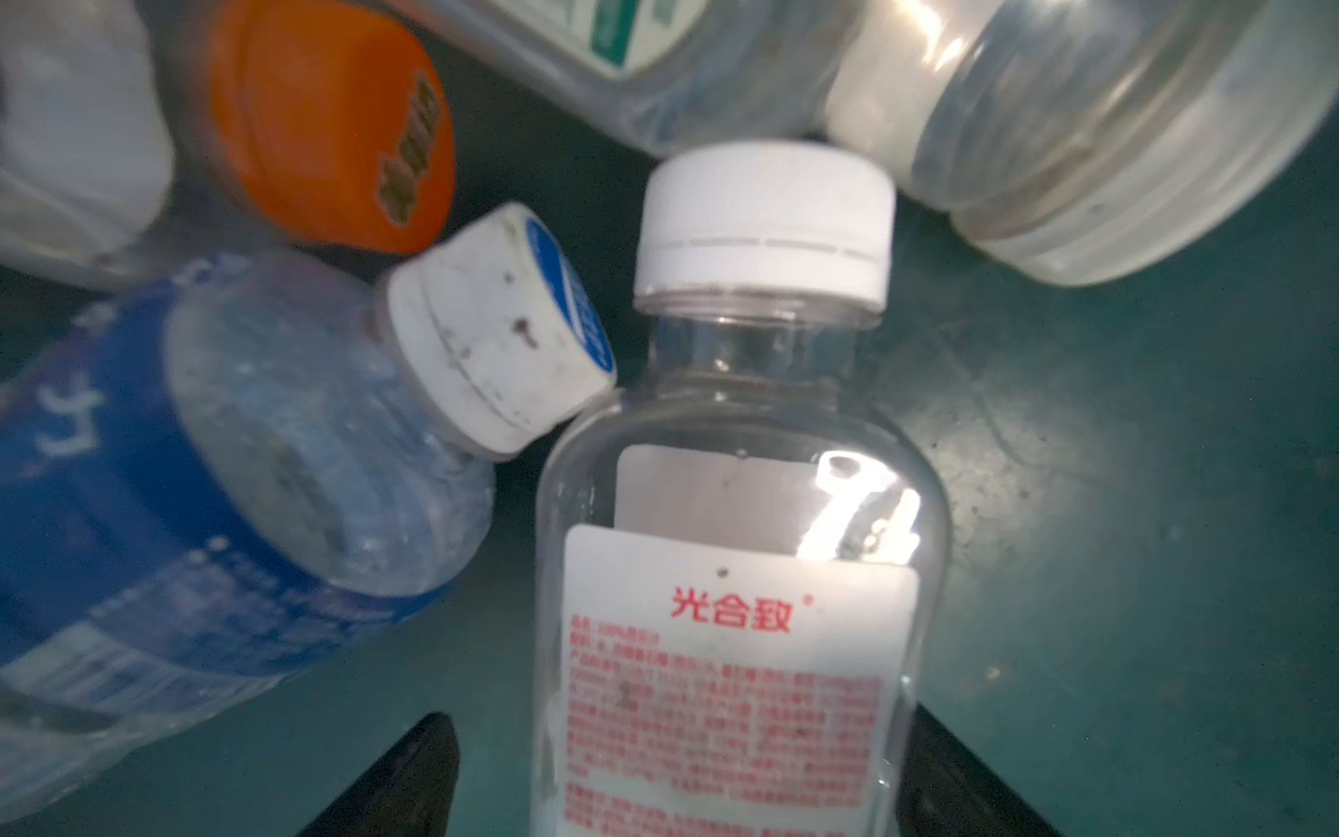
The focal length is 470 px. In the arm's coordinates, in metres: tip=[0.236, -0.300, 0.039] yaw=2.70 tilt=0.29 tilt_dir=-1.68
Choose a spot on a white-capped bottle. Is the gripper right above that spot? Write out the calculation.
White-capped bottle: at (778, 704)
Going straight down, the gripper lands at: (655, 717)
Gap right in the image ≈ 0.021 m
Gap up in the image ≈ 0.020 m
Image right, in the arm's axes = (cos(yaw), sin(yaw)) = (cos(2.70), sin(2.70)) = (-0.904, 0.427)
Image up, in the arm's axes = (-sin(yaw), cos(yaw)) = (-0.427, -0.904)
Move = gap right · image right + gap up · image up = 0.021 · (-0.904, 0.427) + 0.020 · (-0.427, -0.904) = (-0.028, -0.009) m
Goal = tip + move = (0.236, -0.300) + (-0.028, -0.009) = (0.208, -0.309) m
Distance to move = √((-0.028)² + (-0.009)²) = 0.029 m
Lined up (within 0.02 m)? 0.029 ≥ 0.02, so no
